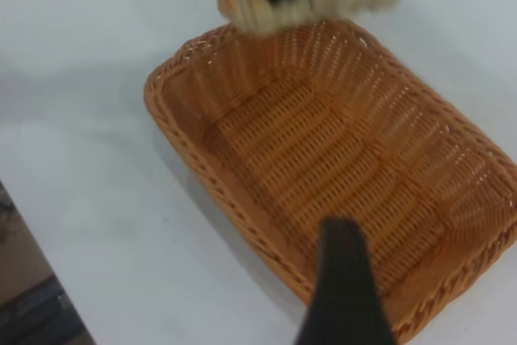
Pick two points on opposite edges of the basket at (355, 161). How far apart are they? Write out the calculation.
Physical size: about 29.5 cm
Edges: (209, 32), (466, 289)
Apparent size = sqrt((466 - 209)^2 + (289 - 32)^2) = 363 px
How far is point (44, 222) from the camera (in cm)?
56.6
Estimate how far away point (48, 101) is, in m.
0.629
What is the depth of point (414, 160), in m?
0.557
